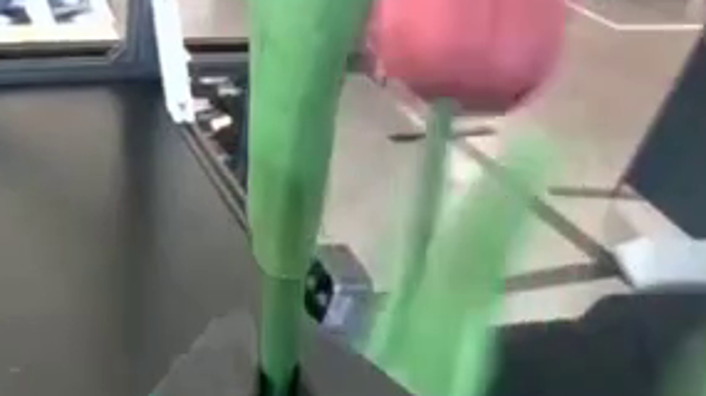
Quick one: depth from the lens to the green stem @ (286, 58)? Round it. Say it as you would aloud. Eight centimetres.
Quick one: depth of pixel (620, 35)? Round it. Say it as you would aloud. Four hundred forty-four centimetres.
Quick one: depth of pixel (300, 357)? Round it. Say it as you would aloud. Nine centimetres.
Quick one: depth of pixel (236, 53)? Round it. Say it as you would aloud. Ninety-two centimetres.
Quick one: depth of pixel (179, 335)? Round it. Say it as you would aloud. Fifty centimetres.
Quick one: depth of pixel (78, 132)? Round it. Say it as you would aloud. Seventy-one centimetres.
